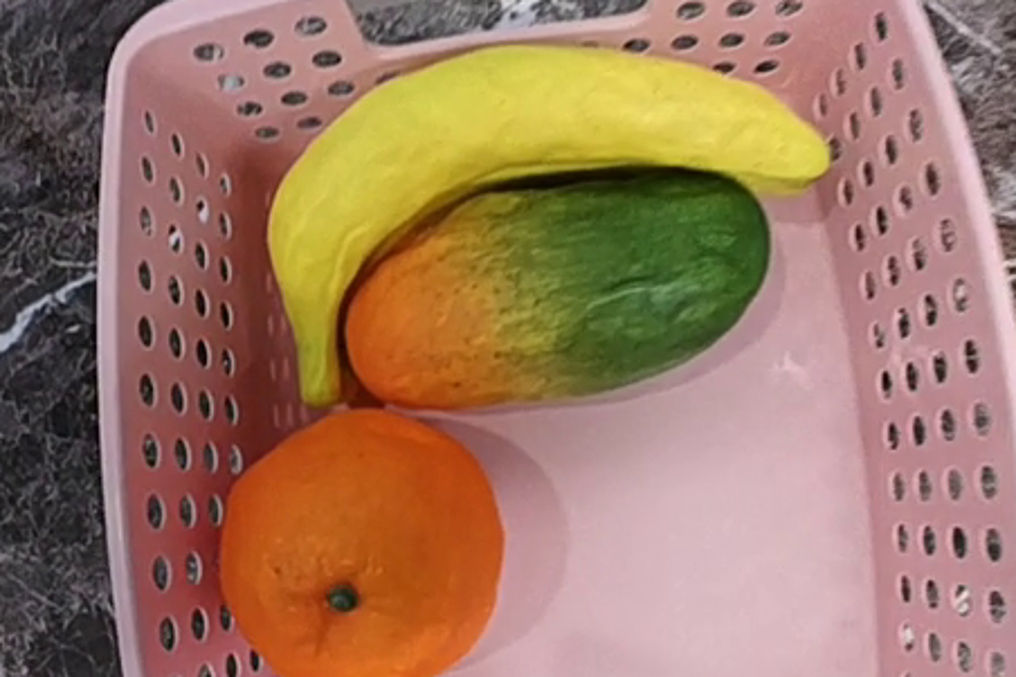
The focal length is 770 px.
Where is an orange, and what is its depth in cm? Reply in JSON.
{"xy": [365, 540], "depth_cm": 17.1}
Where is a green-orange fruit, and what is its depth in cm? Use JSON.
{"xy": [574, 286], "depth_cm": 18.2}
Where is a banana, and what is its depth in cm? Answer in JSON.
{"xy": [488, 118], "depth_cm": 17.5}
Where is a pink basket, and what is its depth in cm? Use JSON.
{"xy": [778, 563], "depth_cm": 21.7}
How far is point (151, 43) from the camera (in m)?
0.177
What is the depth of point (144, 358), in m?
0.181
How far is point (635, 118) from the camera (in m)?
0.174
